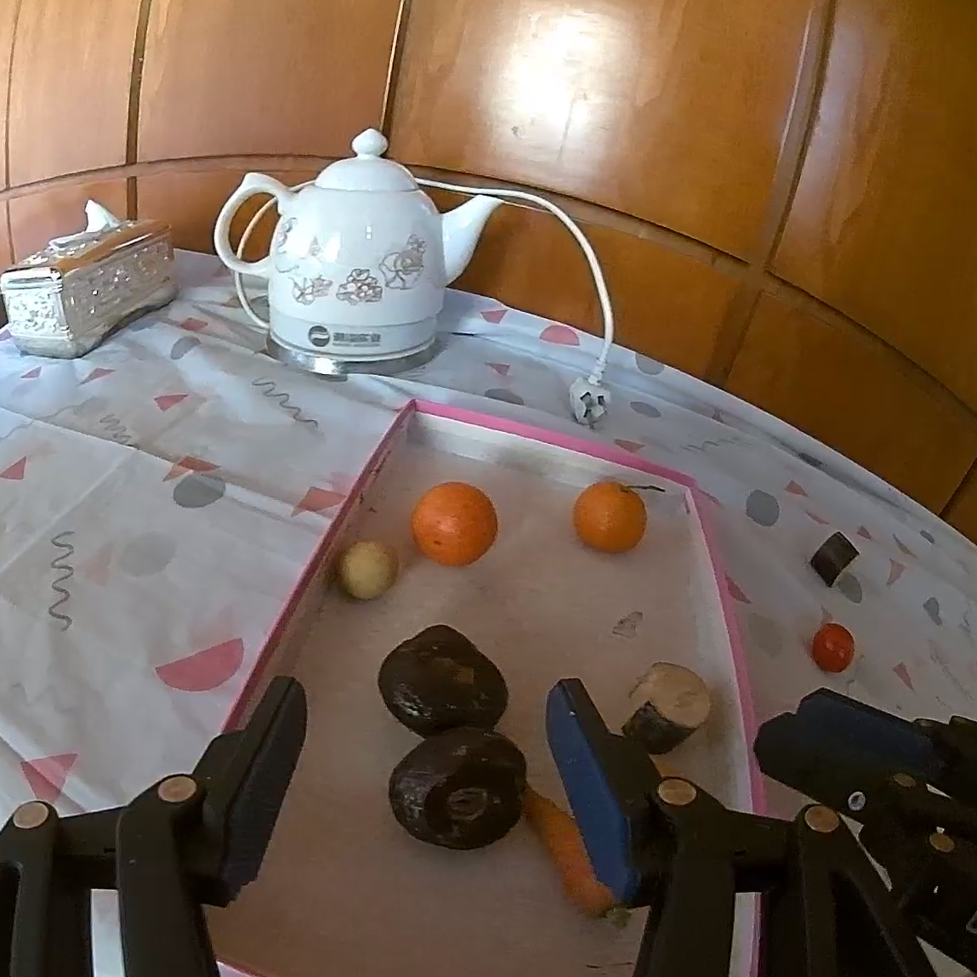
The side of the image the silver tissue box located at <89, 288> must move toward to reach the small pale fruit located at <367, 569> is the right.
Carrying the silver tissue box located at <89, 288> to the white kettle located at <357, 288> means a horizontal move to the right in the frame.
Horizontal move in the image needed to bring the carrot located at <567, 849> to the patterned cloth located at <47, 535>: left.
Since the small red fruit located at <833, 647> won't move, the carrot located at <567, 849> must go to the right in the image to meet it.
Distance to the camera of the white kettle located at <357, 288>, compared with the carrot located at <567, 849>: farther.
